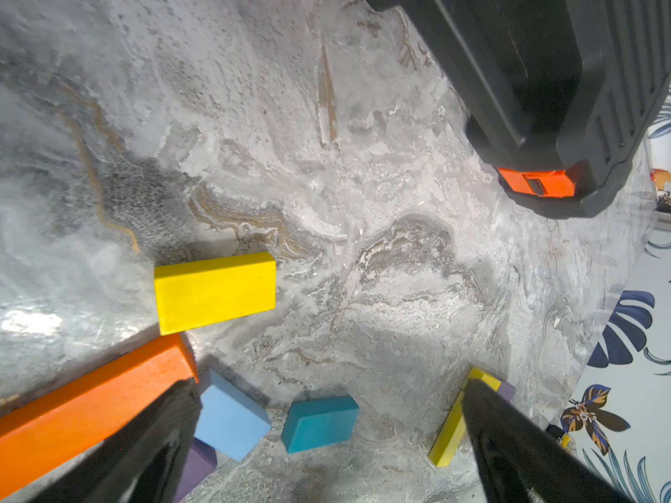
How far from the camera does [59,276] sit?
12.4cm

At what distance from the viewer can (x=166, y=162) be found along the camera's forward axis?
0.13m

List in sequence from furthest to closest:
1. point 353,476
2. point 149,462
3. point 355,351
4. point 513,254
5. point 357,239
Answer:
point 513,254 → point 353,476 → point 355,351 → point 357,239 → point 149,462

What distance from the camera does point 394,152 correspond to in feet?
0.66

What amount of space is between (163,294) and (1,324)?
6.3 centimetres

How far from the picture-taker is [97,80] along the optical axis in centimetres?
11.2

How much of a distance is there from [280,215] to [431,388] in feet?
0.87

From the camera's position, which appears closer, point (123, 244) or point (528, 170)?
point (123, 244)

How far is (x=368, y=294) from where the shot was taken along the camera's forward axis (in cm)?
22.8

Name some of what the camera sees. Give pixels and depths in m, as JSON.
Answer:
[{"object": "long orange block", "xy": [64, 418], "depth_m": 0.130}, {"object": "purple block", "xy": [195, 465], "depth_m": 0.172}, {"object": "yellow block", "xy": [215, 291], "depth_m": 0.147}]

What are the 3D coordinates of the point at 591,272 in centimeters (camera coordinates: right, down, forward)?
(44.6, 3.3, 50.0)

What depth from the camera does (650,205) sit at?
0.58 m

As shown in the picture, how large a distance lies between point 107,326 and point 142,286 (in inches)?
0.95

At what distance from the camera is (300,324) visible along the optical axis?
0.20 metres

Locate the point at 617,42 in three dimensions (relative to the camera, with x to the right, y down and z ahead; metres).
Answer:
(0.170, -0.118, 0.167)

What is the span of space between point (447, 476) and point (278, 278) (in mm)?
411

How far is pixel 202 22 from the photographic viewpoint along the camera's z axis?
0.12 metres

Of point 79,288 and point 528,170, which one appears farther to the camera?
point 528,170
